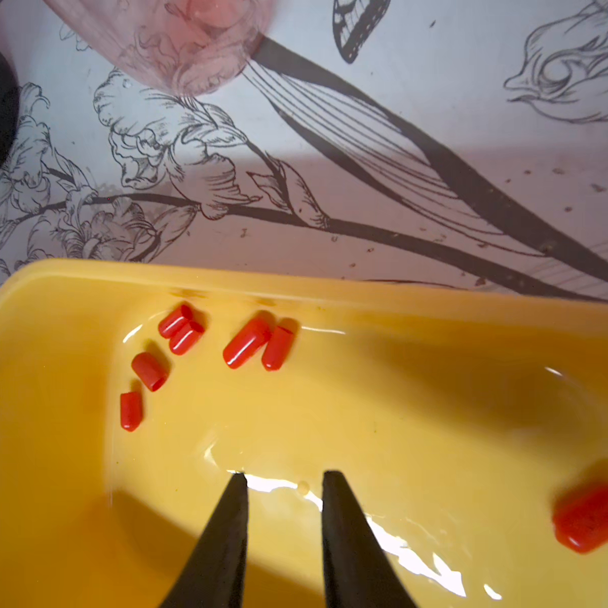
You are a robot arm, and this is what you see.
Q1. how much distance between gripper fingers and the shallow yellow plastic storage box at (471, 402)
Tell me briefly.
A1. It measures 7.4 centimeters.

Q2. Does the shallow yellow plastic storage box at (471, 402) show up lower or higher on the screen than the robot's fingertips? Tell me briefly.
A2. The shallow yellow plastic storage box at (471, 402) is higher in the camera image.

